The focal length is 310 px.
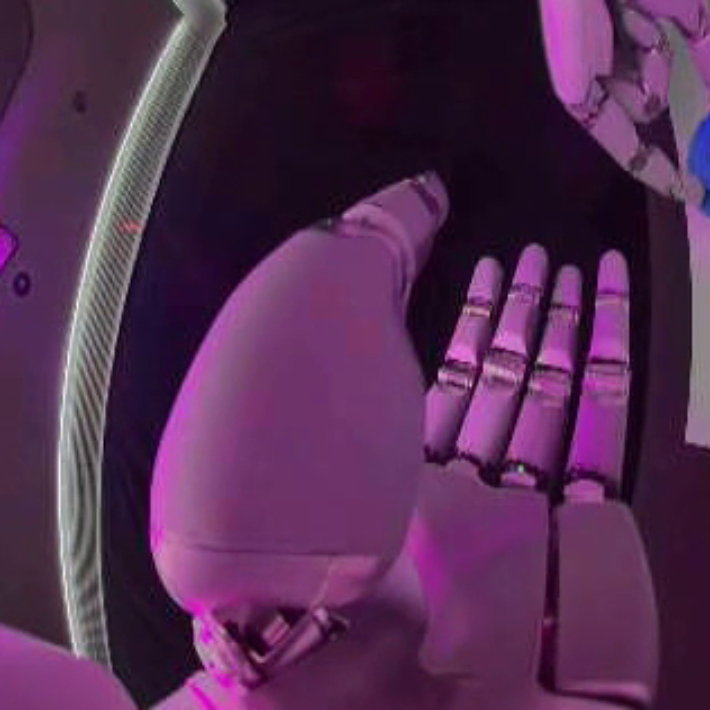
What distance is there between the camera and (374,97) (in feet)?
2.465

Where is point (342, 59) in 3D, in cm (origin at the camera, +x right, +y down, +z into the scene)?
(-6.1, -79.2, 82.1)

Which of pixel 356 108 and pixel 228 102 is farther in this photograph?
pixel 228 102

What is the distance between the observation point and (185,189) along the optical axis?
44.77 inches

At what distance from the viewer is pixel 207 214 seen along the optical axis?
1036 mm

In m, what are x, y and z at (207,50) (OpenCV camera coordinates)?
(-0.895, -1.329, 1.252)

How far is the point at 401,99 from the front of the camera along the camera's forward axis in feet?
2.336

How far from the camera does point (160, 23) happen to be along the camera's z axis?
1.042 metres

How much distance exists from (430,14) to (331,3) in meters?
0.487

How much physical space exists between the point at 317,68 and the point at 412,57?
14.35 inches

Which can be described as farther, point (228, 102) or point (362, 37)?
point (228, 102)

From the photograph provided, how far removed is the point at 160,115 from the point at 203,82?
274 millimetres

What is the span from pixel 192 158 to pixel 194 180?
13.6 cm

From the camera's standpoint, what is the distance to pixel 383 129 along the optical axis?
0.732 m

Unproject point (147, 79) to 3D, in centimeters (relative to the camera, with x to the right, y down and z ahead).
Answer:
(-114.9, -108.2, 111.2)

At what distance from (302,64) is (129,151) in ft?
3.305

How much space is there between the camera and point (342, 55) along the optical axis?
82.3cm

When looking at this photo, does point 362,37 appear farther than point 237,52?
No

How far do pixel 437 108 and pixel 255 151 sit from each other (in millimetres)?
656

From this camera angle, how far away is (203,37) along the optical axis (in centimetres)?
120.6

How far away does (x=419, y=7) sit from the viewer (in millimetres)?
705
